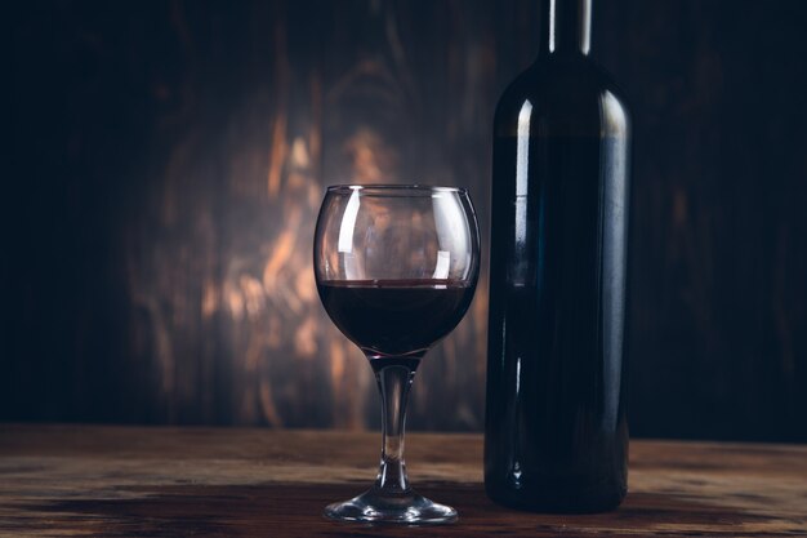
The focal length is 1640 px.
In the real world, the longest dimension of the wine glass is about 16.3 centimetres.
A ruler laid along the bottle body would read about 22.5 centimetres.
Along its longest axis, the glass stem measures 6.5 centimetres.
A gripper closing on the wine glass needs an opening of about 6.9 centimetres.
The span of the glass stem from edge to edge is 1.2 centimetres.
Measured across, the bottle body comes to 6.5 centimetres.
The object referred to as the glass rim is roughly 6.8 centimetres long.
